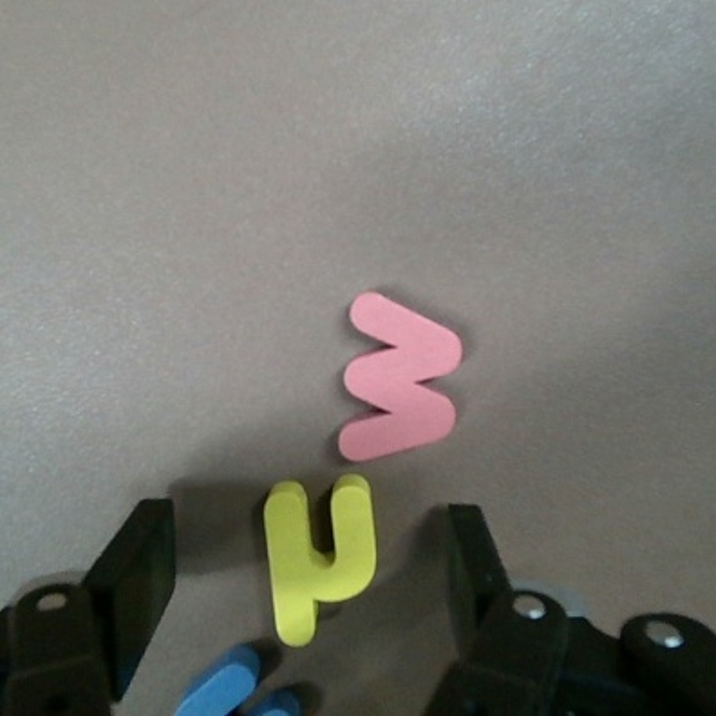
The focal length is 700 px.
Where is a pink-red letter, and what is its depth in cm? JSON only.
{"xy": [400, 375], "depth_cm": 14.7}
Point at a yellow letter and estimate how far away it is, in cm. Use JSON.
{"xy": [317, 557], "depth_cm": 15.3}
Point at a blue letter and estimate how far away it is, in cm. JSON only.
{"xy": [225, 687], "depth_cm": 15.0}
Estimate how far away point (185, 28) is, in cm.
15.4
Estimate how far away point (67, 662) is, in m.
0.091
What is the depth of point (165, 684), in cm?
15.8
